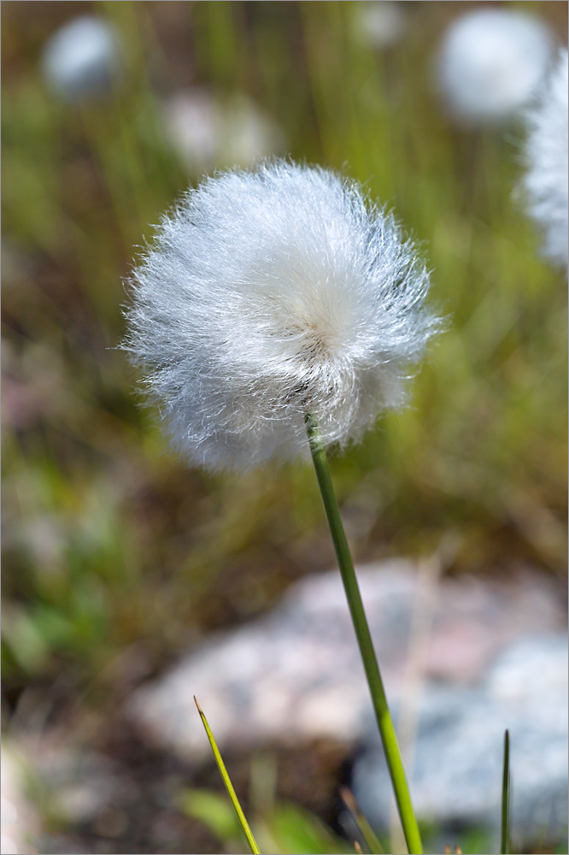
<question>Can you tell how far the blurred gray rock at x=326, y=665 is from the camera? Give it in millimetres.</question>
<answer>206 mm.</answer>
<question>Please compute the straight-line distance between the surface at x=554, y=604 and the blurred gray rock at x=326, y=665. Give it in millimetres.</question>
<answer>45 mm.</answer>
<question>How far away from the viewer does the surface at x=554, y=604 sit? Give it in millimetres.</question>
<answer>215 mm.</answer>
<question>Is the surface at x=262, y=381 further away from the camera than the surface at x=180, y=611? True or false?</question>
<answer>False.</answer>
<question>What distance separates the surface at x=479, y=384 from the camera? Give it in millimetres.</question>
<answer>258 mm.</answer>
<question>How far does the surface at x=479, y=384 sit from the surface at x=180, y=611? Give it in millimetres.</question>
<answer>86 mm.</answer>
